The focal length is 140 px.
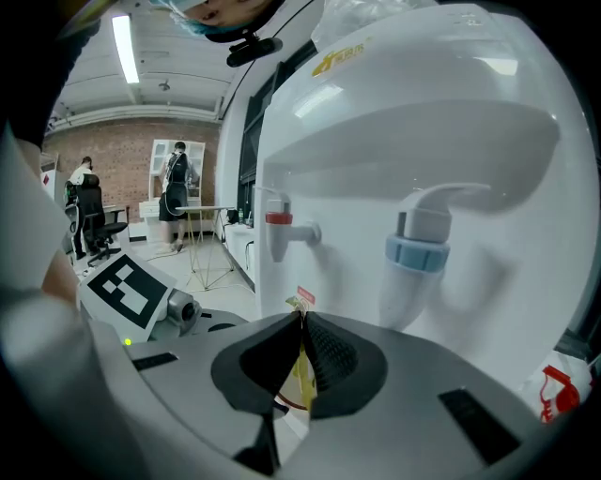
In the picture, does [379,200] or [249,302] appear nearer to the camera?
[379,200]

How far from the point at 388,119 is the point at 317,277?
0.525 feet

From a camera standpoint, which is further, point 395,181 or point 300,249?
point 300,249

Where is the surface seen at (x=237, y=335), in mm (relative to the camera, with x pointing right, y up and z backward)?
(-36, -53, -67)

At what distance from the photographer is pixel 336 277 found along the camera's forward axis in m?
0.142

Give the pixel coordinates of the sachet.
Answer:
(300,381)

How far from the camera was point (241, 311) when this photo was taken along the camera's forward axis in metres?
0.993

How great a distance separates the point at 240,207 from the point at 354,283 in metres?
2.557

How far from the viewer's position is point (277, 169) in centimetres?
18.0

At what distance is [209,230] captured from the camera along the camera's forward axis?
3050 millimetres

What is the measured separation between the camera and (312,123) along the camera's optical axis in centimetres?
10.0

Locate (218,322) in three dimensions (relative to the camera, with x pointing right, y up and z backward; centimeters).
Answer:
(-10.1, -9.9, -14.3)

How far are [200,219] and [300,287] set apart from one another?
11.624 ft

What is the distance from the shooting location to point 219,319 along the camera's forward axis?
0.151m

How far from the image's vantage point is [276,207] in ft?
0.415

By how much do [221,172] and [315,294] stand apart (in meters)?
2.863

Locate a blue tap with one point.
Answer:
(420, 249)

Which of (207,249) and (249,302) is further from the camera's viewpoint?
(207,249)

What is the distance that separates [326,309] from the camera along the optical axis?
0.513 ft
